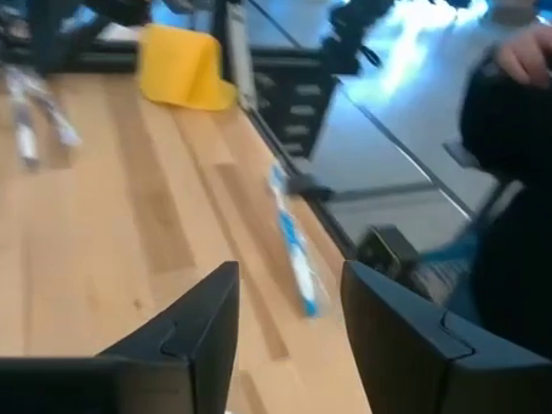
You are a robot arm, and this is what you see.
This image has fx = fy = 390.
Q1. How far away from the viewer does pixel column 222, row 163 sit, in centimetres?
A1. 45.8cm

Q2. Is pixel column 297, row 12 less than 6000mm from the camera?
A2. Yes

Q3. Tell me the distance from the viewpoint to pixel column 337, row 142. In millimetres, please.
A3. 2279mm

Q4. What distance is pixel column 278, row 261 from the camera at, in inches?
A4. 14.4in

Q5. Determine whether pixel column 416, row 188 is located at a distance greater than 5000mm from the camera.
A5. No

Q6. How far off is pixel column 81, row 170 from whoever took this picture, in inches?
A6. 15.6in

